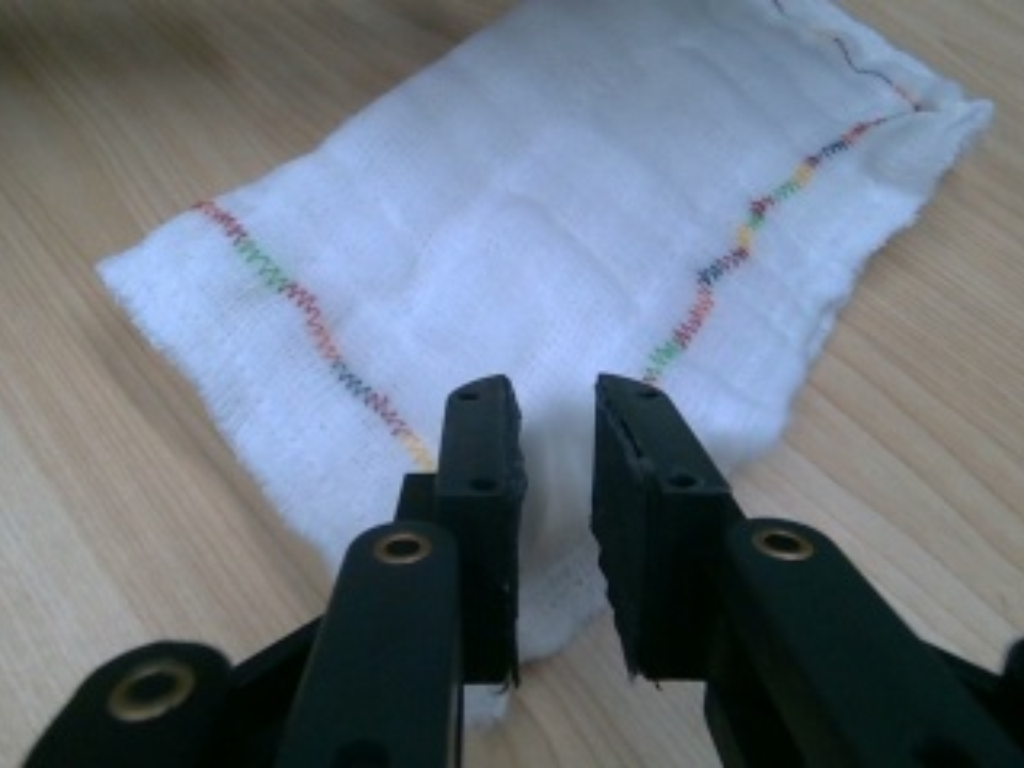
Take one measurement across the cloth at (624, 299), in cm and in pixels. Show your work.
True size ≈ 14.4 cm
Edges: (411, 78), (767, 447)
Size in the image = √((767 − 411)² + (447 − 78)²) = 513 px
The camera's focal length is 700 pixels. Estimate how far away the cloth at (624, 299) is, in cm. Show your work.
Distance = focal length × true size / size in the image = 700 × 14.4 / 513 = 19.6 cm
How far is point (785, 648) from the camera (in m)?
0.056
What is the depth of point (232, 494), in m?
0.145
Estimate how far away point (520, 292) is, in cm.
17.3
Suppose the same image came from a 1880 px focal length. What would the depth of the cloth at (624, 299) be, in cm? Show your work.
Distance = focal length × true size / size in the image = 1880 × 14.4 / 513 = 52.8 cm
